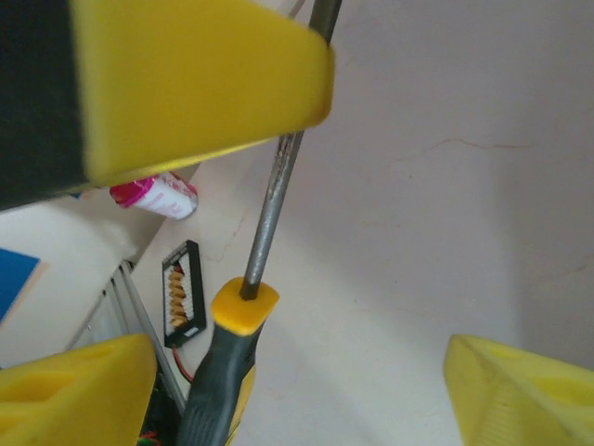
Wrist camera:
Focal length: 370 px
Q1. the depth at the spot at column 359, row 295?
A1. 0.346 meters

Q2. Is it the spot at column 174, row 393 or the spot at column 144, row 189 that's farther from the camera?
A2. the spot at column 144, row 189

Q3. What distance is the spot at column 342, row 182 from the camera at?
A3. 0.414 meters

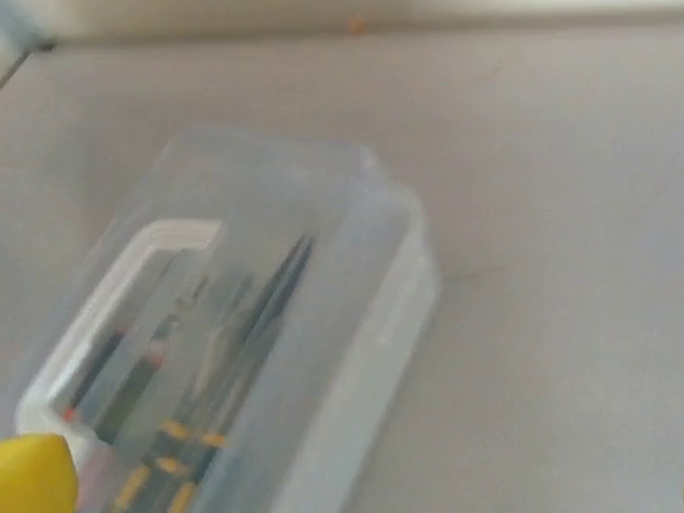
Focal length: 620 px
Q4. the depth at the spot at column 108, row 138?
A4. 0.637 meters

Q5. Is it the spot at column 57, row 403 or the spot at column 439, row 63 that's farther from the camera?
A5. the spot at column 439, row 63

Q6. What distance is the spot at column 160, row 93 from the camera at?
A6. 0.644 meters

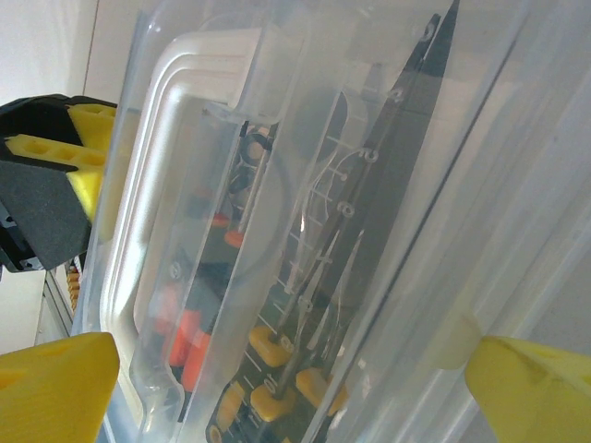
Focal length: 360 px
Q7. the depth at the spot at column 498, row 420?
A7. 0.087 meters

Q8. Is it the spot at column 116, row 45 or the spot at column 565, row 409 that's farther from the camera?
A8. the spot at column 116, row 45

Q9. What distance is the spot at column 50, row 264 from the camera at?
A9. 0.168 meters

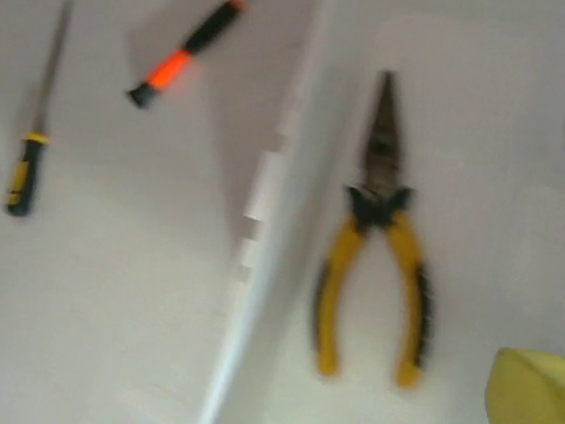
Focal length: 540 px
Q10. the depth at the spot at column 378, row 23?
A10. 0.307 meters

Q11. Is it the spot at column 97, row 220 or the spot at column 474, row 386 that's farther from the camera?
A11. the spot at column 97, row 220

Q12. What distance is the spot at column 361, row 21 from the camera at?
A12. 0.291 meters

